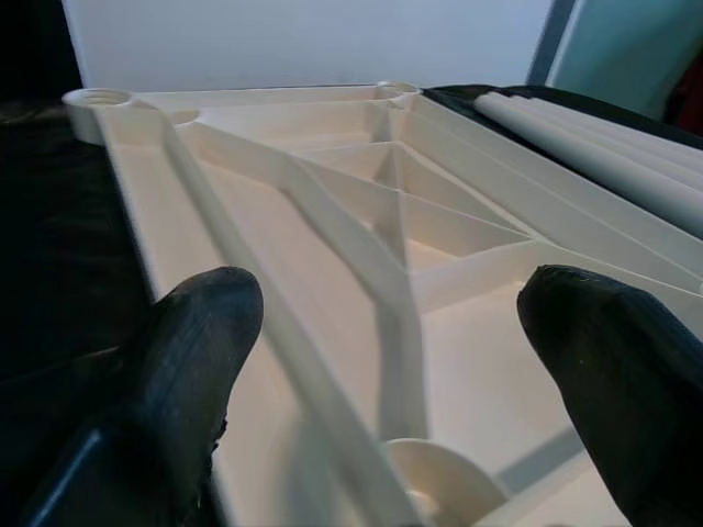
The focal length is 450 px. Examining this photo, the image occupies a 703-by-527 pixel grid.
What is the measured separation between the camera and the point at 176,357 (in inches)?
2.51

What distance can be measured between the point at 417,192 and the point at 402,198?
53mm

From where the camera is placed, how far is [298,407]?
167 millimetres

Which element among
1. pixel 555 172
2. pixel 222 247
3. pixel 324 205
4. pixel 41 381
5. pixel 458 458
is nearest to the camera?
pixel 458 458

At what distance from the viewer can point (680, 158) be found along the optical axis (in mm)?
470

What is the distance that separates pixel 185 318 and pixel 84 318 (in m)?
0.181

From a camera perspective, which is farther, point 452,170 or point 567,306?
point 452,170

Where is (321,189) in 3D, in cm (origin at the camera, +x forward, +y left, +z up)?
(31.7, 2.7, 5.3)

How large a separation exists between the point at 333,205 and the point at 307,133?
175 millimetres

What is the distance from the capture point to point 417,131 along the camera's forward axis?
1.507 feet

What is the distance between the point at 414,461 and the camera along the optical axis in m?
0.144

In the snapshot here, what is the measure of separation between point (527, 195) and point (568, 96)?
523 mm

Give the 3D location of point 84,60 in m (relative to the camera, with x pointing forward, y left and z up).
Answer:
(0.487, 0.307, 0.226)

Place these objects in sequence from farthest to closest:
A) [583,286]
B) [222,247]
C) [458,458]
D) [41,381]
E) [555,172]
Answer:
[555,172], [222,247], [41,381], [458,458], [583,286]

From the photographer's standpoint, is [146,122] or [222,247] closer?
[222,247]

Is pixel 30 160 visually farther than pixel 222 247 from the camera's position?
Yes

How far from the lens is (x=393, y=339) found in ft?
0.719

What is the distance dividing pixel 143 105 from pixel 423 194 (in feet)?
0.849

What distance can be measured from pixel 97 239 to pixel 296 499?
0.209 metres

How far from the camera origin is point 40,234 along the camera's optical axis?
0.868 feet

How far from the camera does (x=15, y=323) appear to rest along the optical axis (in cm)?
20.7

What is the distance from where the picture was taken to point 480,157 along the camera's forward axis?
1.335ft

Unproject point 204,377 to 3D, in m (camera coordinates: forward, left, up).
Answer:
(0.072, 0.025, -0.019)
